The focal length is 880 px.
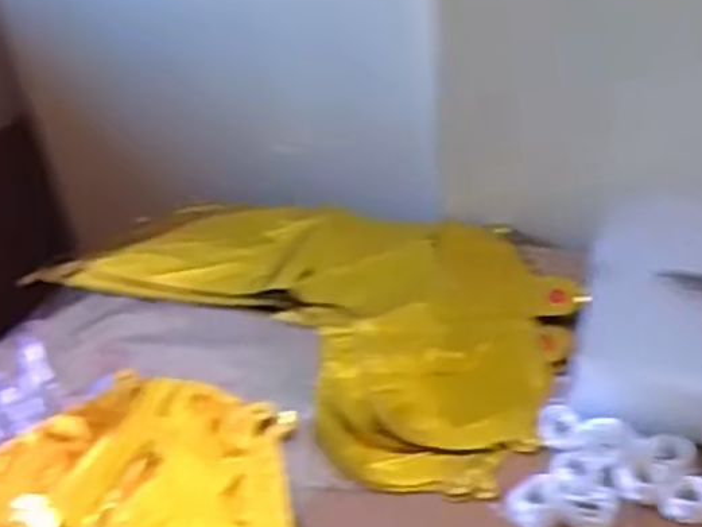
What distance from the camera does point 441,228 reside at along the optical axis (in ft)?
2.37

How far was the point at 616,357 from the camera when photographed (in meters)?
0.55

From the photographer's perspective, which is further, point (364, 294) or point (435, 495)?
point (364, 294)

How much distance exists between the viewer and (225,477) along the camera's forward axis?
517 mm

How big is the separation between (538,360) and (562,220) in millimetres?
223

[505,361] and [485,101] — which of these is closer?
[505,361]

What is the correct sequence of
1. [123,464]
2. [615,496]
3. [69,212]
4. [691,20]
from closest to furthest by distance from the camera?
[615,496]
[123,464]
[691,20]
[69,212]

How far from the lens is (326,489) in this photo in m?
0.51

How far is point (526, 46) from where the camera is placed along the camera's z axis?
76.5 cm

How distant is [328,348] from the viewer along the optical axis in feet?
2.03

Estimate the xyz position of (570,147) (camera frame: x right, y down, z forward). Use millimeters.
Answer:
(192, -101, 771)

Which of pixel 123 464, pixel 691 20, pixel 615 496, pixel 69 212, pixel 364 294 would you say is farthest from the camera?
pixel 69 212

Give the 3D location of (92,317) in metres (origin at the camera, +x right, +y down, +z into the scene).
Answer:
(-0.202, 0.042, 0.688)

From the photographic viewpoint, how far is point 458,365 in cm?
58.8

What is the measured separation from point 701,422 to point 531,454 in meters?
0.10

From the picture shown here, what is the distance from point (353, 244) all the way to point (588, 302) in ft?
0.64

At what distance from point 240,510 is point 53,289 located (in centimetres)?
32.6

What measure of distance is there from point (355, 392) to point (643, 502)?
191mm

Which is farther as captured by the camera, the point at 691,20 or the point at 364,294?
the point at 691,20

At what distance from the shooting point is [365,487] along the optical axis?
1.667 ft

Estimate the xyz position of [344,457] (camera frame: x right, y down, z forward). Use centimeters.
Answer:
(-0.4, 11.7, 52.8)

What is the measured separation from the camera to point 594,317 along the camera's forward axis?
59.2 centimetres

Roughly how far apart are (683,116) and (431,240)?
0.816ft
